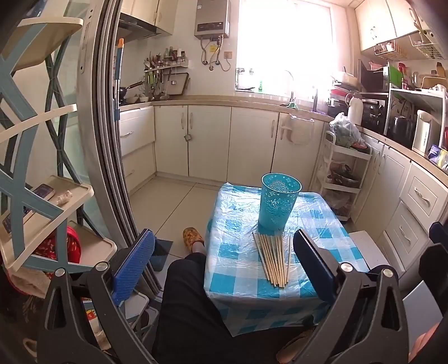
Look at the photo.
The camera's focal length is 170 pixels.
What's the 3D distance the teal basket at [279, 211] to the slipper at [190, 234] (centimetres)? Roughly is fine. Roughly 59 centimetres.
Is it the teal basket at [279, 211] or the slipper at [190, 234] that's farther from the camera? The slipper.
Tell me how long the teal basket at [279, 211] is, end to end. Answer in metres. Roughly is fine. Roughly 0.19 metres.
